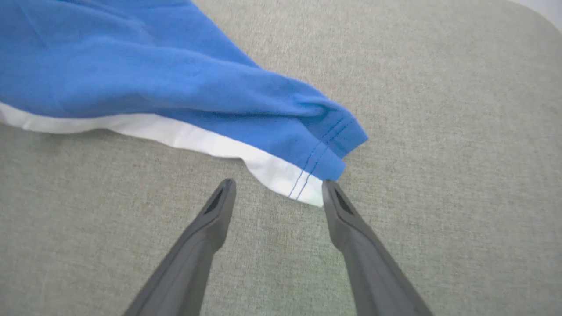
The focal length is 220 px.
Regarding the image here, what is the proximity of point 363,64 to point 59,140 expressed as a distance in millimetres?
236

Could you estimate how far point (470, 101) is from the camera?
16.3 cm

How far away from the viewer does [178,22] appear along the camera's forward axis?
0.152 m

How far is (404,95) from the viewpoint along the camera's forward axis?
0.533 feet

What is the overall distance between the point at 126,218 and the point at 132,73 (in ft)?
0.274

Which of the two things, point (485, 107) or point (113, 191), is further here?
point (485, 107)

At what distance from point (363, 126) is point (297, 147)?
59 millimetres

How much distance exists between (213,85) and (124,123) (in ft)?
0.236

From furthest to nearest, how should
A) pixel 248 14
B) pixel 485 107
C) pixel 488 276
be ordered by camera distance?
pixel 248 14, pixel 485 107, pixel 488 276

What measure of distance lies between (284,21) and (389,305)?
23.1 cm

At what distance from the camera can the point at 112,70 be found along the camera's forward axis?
0.116m

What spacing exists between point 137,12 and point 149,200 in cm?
13.9

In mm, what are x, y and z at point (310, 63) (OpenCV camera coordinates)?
(24, -89, 173)

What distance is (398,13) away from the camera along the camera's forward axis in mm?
216

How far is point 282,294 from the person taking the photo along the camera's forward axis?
11.1 centimetres

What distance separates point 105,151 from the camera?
0.457 feet

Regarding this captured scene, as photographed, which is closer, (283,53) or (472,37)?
(283,53)

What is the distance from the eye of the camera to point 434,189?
0.439 ft

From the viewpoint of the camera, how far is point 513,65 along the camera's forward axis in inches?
7.40

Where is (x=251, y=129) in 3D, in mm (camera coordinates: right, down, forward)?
(-18, -26, 127)

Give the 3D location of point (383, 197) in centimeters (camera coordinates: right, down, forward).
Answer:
(6.3, 1.5, 13.1)

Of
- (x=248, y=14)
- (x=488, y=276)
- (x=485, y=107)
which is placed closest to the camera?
(x=488, y=276)
